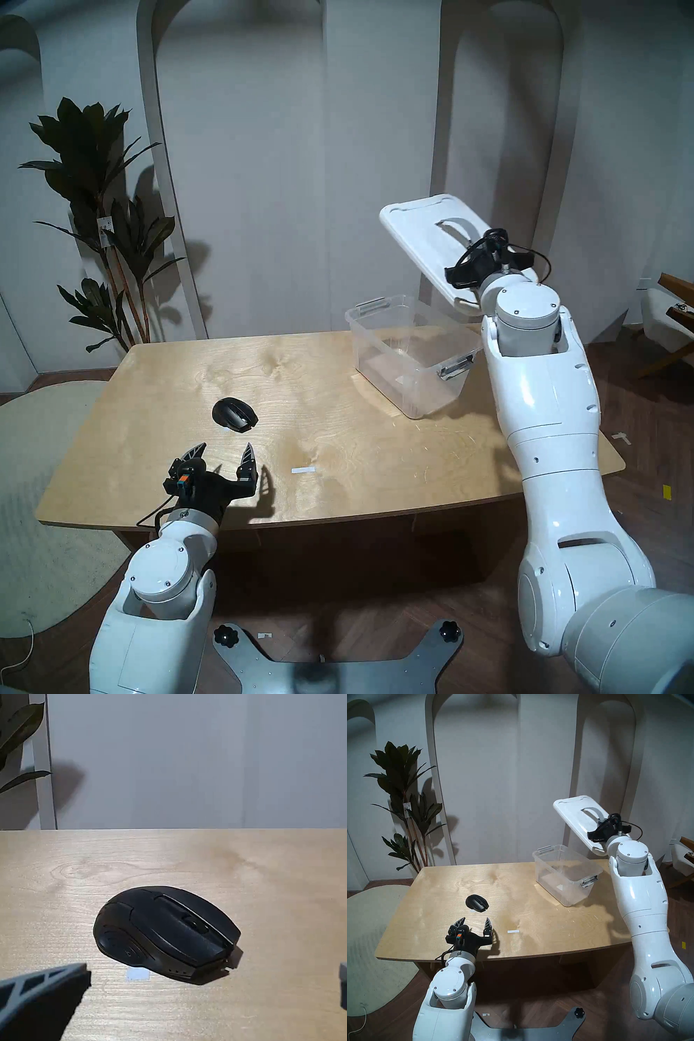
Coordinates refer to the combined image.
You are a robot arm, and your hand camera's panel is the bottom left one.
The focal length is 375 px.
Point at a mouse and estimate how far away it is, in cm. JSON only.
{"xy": [166, 933], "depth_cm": 23.5}
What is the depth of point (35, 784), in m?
1.293
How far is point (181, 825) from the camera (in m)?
1.591
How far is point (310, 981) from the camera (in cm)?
23.6
